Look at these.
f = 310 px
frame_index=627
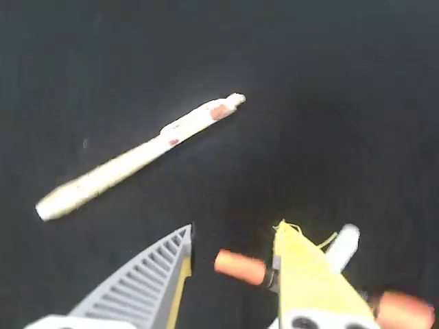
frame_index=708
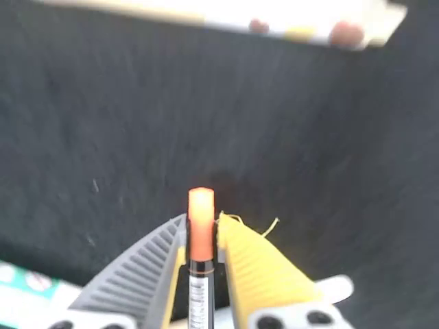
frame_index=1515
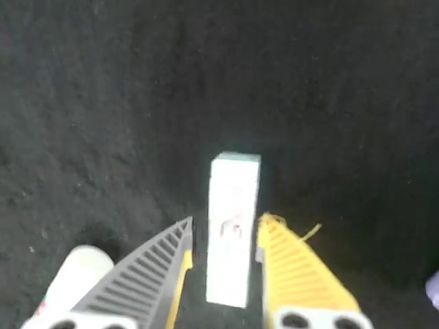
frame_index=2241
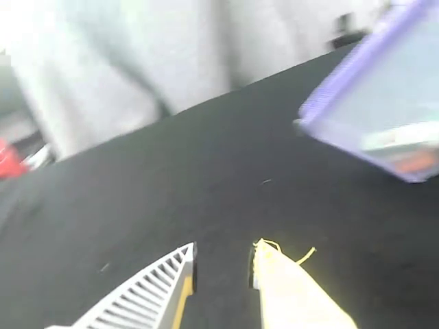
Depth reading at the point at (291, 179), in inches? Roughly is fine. I'd estimate 13 in.
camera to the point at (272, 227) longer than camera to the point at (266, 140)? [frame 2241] no
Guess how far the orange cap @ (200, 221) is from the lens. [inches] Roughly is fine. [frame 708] 5 in.
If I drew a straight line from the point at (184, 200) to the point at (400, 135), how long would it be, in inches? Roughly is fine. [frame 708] Roughly 4 in.
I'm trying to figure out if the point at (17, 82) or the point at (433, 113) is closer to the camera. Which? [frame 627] The point at (17, 82), it seems.
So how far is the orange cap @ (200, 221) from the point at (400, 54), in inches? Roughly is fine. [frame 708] Best guess: 5 in.
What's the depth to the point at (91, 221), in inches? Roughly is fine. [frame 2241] It's about 15 in away.
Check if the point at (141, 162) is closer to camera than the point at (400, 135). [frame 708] yes
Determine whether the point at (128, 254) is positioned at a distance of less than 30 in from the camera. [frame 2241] yes
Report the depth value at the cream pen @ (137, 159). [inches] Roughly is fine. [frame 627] That's 8 in.
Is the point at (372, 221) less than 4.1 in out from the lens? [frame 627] no
